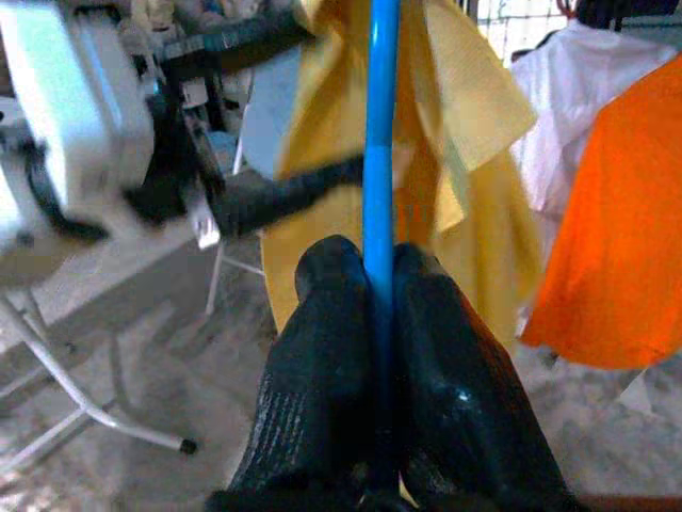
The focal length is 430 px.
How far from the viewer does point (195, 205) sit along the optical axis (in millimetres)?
160

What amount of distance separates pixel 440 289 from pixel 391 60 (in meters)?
0.053

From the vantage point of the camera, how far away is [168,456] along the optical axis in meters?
0.916

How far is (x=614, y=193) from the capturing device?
637 mm

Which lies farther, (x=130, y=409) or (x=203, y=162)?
(x=130, y=409)

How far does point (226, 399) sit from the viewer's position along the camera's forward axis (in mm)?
1016

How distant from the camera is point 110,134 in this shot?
10.7 cm

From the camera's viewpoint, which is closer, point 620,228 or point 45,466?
point 620,228

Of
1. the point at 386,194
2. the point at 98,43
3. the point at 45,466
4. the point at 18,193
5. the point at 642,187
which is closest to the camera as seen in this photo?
the point at 386,194

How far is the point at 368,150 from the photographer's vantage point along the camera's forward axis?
95 mm

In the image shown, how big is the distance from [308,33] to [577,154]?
2.239 feet

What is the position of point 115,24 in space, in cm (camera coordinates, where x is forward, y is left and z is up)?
(12.1, 6.5, 6.4)

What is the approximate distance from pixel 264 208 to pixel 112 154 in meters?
0.063

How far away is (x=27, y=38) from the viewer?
0.333 ft

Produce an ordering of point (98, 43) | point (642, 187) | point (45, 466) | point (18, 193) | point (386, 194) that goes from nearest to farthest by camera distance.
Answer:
point (386, 194) → point (98, 43) → point (18, 193) → point (642, 187) → point (45, 466)

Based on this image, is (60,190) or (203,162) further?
(203,162)

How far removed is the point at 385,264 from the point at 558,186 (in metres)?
0.747

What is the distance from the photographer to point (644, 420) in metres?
0.900

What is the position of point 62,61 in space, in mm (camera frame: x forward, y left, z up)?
(104, 69, 46)

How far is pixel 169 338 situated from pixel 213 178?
1.160 m

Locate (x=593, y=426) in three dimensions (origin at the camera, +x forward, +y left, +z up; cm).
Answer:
(90.2, -53.0, -37.7)

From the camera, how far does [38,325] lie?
0.899 meters

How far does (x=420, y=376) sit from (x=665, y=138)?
2.407ft
